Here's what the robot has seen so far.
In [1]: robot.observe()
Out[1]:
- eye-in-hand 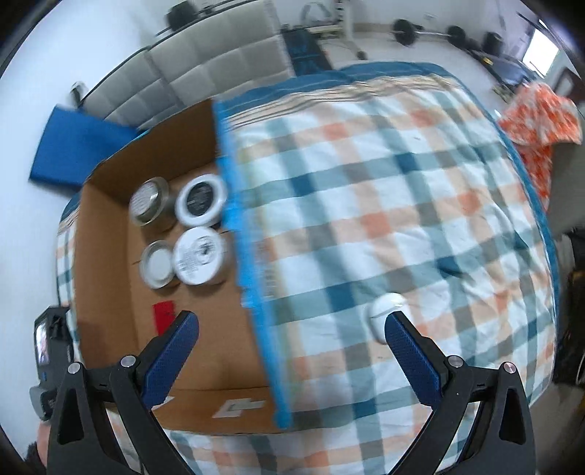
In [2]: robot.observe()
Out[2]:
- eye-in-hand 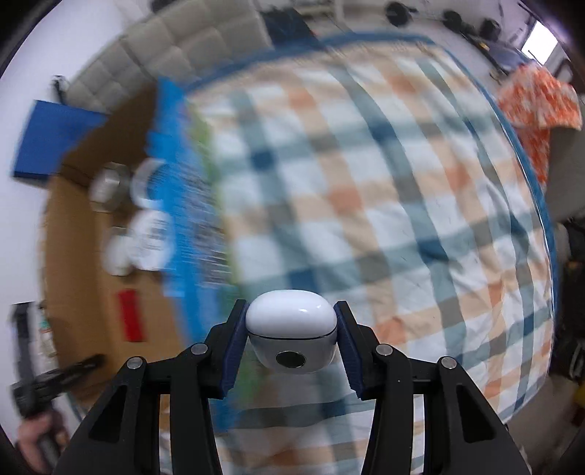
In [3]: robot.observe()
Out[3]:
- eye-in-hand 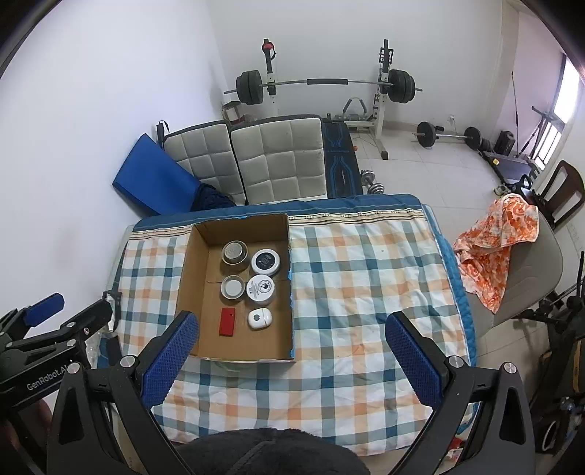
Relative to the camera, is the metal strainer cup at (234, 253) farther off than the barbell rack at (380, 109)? No.
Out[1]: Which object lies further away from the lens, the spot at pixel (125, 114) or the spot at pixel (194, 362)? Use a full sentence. Ranking the spot at pixel (125, 114) and the spot at pixel (194, 362) by depth, the farther comes out as the spot at pixel (125, 114).
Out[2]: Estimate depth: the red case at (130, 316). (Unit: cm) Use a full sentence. The z-distance from the camera to the red case at (130, 316) is 24.4 cm.
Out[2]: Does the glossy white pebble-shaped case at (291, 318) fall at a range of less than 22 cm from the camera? Yes.
